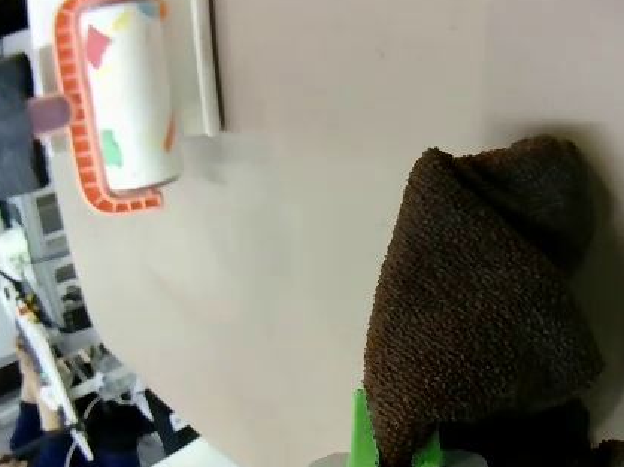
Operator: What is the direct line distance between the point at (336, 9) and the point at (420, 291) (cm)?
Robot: About 15.4 cm apart.
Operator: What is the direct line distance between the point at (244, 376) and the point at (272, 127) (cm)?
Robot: About 21.0 cm apart.
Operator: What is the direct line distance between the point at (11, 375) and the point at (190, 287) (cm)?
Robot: About 543.6 cm apart.
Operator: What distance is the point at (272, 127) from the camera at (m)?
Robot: About 0.288 m.
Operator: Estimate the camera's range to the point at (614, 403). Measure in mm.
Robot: The camera is 177 mm from the point at (614, 403).
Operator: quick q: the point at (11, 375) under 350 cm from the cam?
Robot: no
